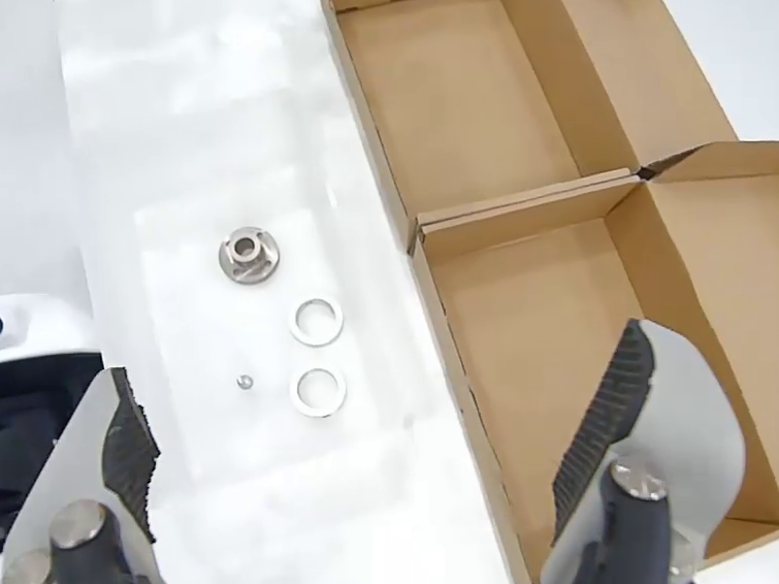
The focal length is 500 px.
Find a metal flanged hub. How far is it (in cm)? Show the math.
Position in the image: (247, 255)
Opposite edges: (228, 277), (271, 234)
Size in the image = √((271 - 228)² + (277 - 234)²) = 61 px
Physical size ≈ 5.6 cm
Depth = focal length · physical size / size in the image = 500 · 5.6 / 61 = 45.9 cm
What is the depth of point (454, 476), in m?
0.438
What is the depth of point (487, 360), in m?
0.461
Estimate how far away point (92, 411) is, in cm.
10.3
